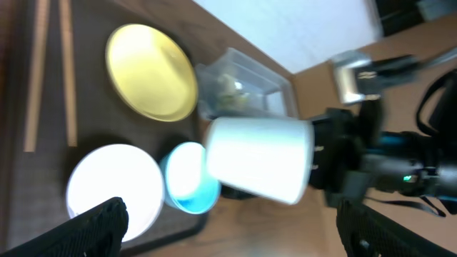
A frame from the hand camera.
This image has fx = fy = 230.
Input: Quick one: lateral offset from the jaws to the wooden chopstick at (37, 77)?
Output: left: 240 millimeters
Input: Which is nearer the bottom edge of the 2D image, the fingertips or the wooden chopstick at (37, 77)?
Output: the fingertips
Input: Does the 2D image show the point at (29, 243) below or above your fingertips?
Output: below
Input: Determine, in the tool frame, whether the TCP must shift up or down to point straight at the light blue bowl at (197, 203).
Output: down
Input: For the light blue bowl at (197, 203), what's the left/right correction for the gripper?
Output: left: 59 millimeters
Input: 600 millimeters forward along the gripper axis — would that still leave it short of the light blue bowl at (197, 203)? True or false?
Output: false
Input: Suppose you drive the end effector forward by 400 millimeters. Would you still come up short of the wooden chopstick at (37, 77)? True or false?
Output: false
